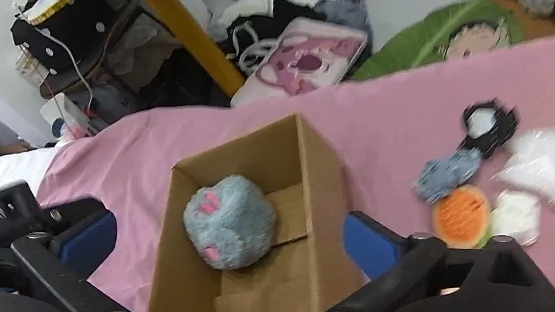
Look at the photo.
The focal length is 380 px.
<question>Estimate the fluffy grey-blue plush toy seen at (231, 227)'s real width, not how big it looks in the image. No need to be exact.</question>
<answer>Somewhere near 81mm.</answer>
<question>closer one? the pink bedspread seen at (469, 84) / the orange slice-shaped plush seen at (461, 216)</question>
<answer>The orange slice-shaped plush is in front.</answer>
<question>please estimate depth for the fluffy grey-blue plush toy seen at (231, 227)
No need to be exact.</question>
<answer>The camera is 316mm from the fluffy grey-blue plush toy seen at (231, 227).</answer>
